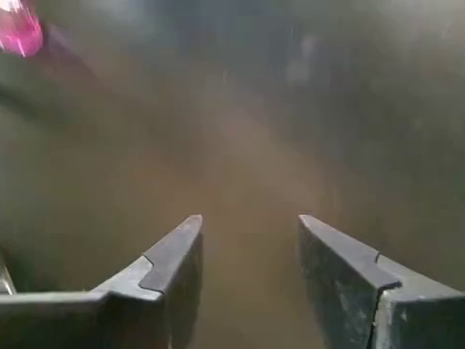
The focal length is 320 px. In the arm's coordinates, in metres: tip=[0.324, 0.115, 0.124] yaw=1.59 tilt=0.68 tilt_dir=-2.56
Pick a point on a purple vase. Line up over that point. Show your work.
Purple vase: at (2, 19)
Where the gripper would land: (312, 234)
Offset right in the picture ≈ -0.309 m
Offset up in the picture ≈ 0.227 m
Picture right, in the arm's axes = (cos(yaw), sin(yaw)) = (cos(1.59), sin(1.59)) = (-0.019, 1.000)
Picture up, in the arm's axes = (-sin(yaw), cos(yaw)) = (-1.000, -0.019)
Move = offset right * picture right + offset up * picture up = -0.309 * (-0.019, 1.000) + 0.227 * (-1.000, -0.019) = (-0.221, -0.313) m
New position = tip + move = (0.324, 0.115) + (-0.221, -0.313) = (0.103, -0.198) m
Length of the move = sqrt((-0.221)^2 + (-0.313)^2) = 0.383 m
Lined up already (within 0.02 m)? 0.383 >= 0.02, so no
